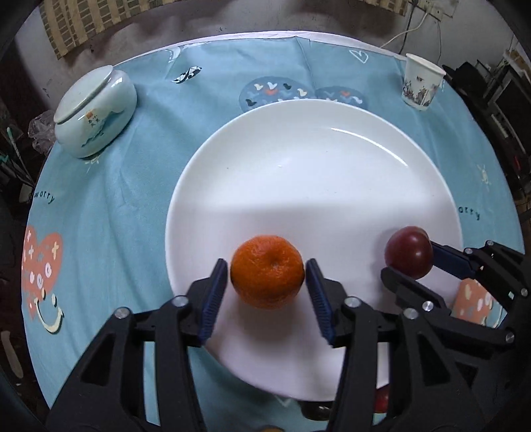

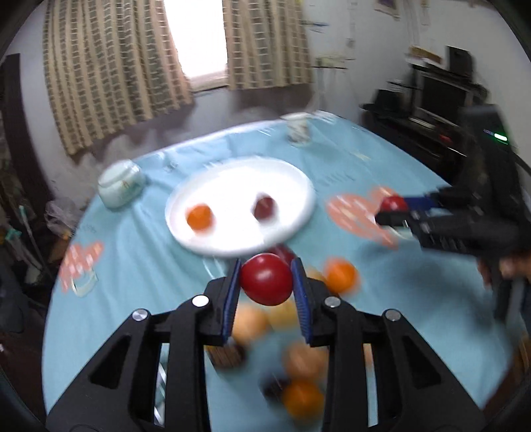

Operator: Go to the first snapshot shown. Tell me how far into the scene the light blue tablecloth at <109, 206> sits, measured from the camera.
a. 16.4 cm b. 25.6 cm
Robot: a
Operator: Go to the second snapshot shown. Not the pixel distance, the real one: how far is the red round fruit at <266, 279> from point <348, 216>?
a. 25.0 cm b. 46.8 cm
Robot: a
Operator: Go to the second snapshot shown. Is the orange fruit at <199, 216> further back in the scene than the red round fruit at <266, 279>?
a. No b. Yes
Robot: b
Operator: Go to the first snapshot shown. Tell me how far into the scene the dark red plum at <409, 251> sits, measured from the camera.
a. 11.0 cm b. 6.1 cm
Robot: a
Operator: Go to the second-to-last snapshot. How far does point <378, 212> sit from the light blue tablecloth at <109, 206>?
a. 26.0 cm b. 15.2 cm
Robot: a
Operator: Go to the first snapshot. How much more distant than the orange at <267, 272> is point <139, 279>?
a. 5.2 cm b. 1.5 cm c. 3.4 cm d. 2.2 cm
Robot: c
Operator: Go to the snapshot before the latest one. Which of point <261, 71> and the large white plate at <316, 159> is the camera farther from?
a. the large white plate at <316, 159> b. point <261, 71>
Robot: b
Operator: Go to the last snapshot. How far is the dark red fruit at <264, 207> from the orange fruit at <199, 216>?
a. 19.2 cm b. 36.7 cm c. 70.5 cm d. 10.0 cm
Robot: d
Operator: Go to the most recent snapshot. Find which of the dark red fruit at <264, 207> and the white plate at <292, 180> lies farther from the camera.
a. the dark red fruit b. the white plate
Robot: b
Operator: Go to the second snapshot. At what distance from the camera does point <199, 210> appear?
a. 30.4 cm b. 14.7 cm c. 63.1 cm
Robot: a
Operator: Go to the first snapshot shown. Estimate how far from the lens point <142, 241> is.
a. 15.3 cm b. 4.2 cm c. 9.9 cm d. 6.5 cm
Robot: a
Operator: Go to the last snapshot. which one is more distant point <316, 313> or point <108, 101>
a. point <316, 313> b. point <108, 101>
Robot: b
